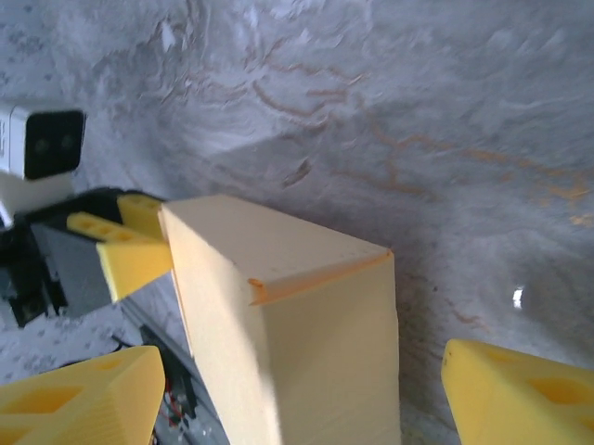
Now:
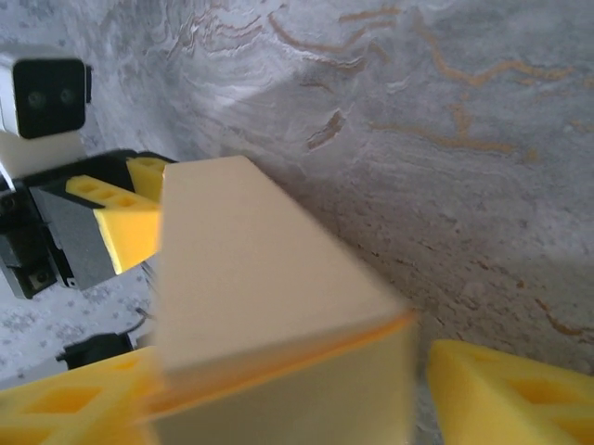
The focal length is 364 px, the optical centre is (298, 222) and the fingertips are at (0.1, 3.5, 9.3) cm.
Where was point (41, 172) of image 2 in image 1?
[37, 210]
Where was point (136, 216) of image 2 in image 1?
[135, 249]
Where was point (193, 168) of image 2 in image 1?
[195, 203]
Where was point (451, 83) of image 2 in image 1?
[383, 146]
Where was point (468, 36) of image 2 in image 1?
[392, 116]
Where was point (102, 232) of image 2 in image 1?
[102, 264]
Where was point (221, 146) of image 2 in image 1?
[208, 180]
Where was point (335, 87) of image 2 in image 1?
[304, 141]
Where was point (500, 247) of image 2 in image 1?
[420, 262]
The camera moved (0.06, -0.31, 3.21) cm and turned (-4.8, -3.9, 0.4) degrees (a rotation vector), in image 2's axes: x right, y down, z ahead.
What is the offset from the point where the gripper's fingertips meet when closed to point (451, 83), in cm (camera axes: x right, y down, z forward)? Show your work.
In image 1: (383, 146)
Lens distortion: small
With the camera's turn undone = (383, 146) rotated by (4.8, 3.9, -0.4) degrees = (411, 111)
Parallax in x = 411 - 451 = -40 px
Pixels from centre = 411 - 298 = 113 px
Depth = (focal length * move right - pixels from centre * move ahead) / parallax = (364 * 0.06 - 113 * 3.21) / (-40) = (21.84 - 362.73) / (-40) = -340.89 / (-40) = 8.5 cm
Right of the camera = (x - centre x) * depth / focal length = (451 - 298) * 8.5 / 364 = 3.6 cm
Down from the camera = (y - centre y) * depth / focal length = (83 - 222) * 8.5 / 364 = -3.2 cm
Offset = (right, down, depth) - fingertips = (3.6, -3.2, 8.5) - (0.1, 3.5, 9.3) = (3.5, -6.7, -0.8) cm
If I closed now, would that point be between the fingertips? no
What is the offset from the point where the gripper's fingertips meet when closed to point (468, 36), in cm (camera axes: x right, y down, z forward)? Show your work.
In image 1: (392, 116)
Lens distortion: small
With the camera's turn undone = (392, 116) rotated by (4.8, 3.9, -0.4) degrees = (421, 79)
Parallax in x = 421 - 468 = -47 px
Pixels from centre = 421 - 298 = 123 px
Depth = (focal length * move right - pixels from centre * move ahead) / parallax = (364 * 0.06 - 123 * 3.21) / (-47) = (21.84 - 394.83) / (-47) = -372.99 / (-47) = 7.9 cm
Right of the camera = (x - centre x) * depth / focal length = (468 - 298) * 7.9 / 364 = 3.7 cm
Down from the camera = (y - centre y) * depth / focal length = (36 - 222) * 7.9 / 364 = -4.0 cm
Offset = (right, down, depth) - fingertips = (3.7, -4.0, 7.9) - (0.1, 3.5, 9.3) = (3.6, -7.5, -1.4) cm
If I closed now, would that point be between the fingertips? no
